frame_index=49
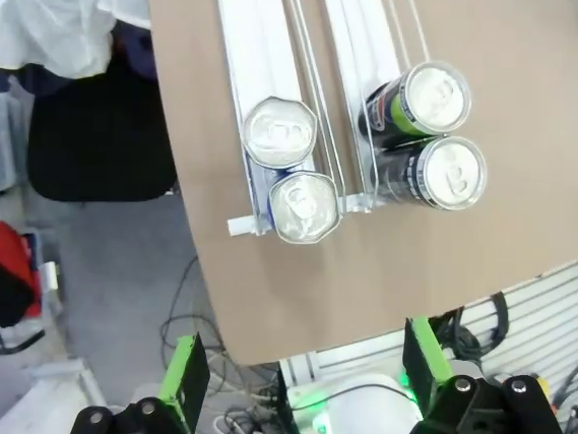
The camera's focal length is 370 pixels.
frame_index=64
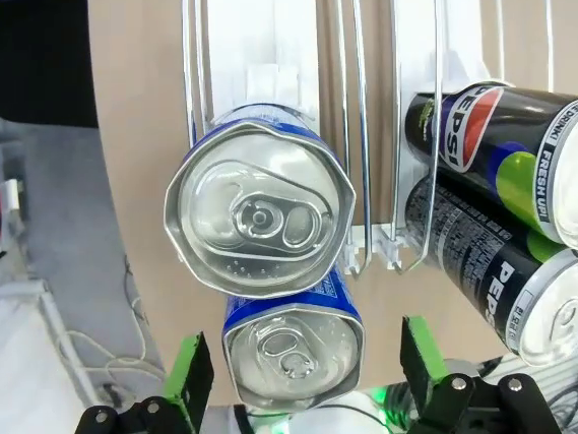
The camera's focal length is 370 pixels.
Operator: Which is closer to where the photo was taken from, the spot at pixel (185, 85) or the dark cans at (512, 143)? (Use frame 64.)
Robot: The dark cans at (512, 143) is closer to the camera.
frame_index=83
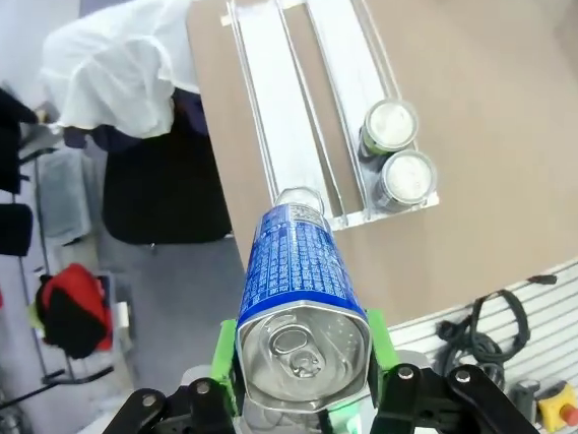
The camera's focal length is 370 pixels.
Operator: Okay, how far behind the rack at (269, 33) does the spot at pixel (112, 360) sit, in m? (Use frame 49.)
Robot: Roughly 0.94 m farther from the camera.
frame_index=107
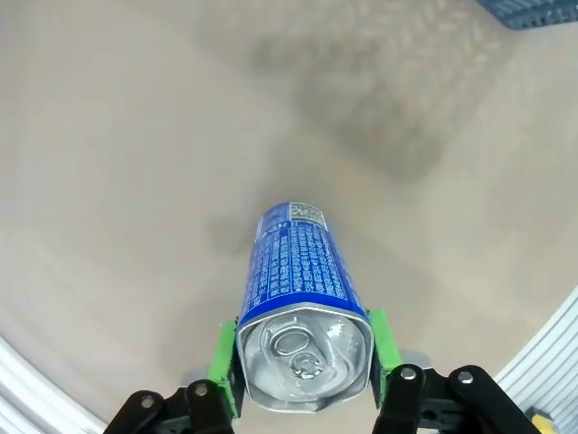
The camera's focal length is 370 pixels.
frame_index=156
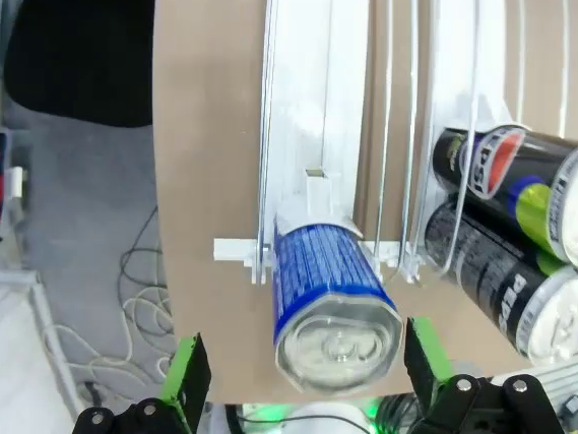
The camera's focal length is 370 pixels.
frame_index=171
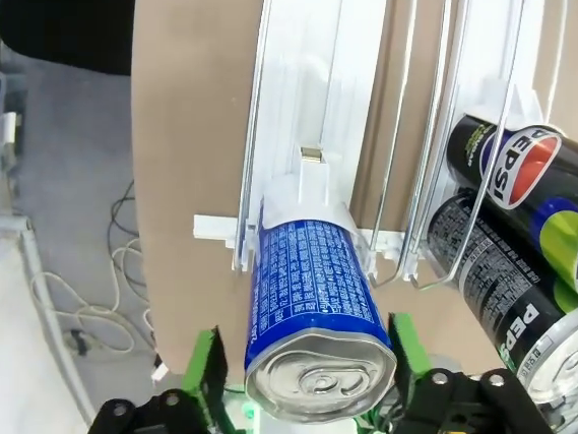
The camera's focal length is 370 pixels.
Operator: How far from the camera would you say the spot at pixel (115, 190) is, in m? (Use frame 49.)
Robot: It's about 0.85 m away.
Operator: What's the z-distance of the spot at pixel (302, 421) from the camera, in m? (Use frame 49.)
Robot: The camera is 0.55 m from the spot at pixel (302, 421).
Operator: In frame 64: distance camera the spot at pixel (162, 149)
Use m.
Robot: Approximately 0.23 m.
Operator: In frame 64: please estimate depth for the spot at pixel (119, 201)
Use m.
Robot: Around 0.24 m.
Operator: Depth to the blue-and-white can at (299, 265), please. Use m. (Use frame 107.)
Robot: Roughly 0.14 m.
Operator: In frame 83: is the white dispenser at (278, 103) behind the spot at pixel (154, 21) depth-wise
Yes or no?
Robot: no
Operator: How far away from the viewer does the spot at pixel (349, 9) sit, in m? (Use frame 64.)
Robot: Approximately 0.20 m.
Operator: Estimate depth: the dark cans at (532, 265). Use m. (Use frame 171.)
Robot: Somewhere near 0.15 m.
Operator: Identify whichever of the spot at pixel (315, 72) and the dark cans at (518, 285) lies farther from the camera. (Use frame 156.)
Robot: The spot at pixel (315, 72) is deeper.
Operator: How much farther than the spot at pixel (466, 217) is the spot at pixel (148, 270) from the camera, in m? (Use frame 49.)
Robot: Roughly 0.88 m.
